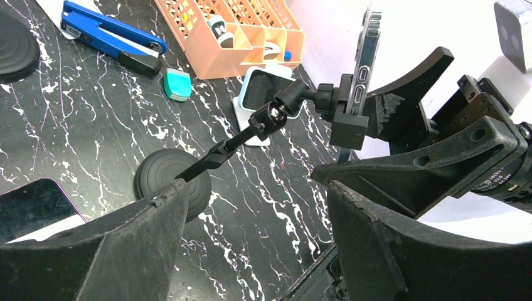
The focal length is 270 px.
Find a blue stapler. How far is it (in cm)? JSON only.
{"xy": [117, 39], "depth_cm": 41.9}
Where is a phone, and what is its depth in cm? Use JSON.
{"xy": [39, 213], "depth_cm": 28.7}
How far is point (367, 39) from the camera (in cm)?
15.6
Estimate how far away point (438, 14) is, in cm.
60.7
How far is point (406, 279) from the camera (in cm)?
6.8
